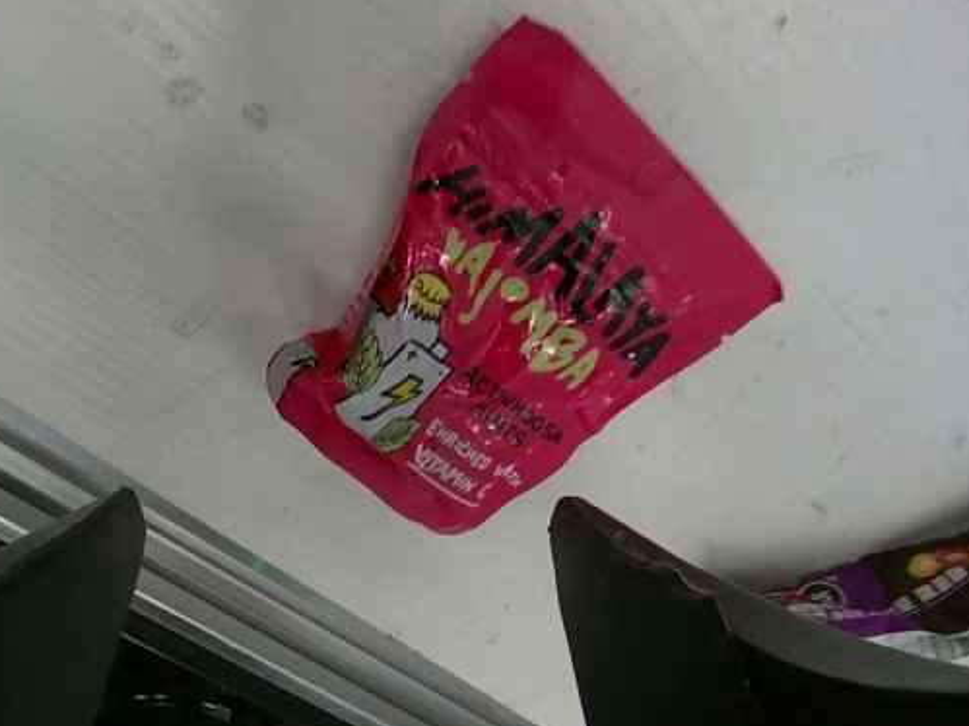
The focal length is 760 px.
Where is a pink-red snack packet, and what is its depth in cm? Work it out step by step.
Position in the image: (560, 268)
Opposite edges: (325, 453), (663, 146)
Apparent span = √((663 - 325)² + (453 - 146)²) = 457 px
True span ≈ 9.7 cm
Distance from the camera = focal length × true span / apparent span = 760 × 9.7 / 457 = 16.1 cm
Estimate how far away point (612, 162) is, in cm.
15.1
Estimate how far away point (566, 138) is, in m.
0.148
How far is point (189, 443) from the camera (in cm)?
20.9
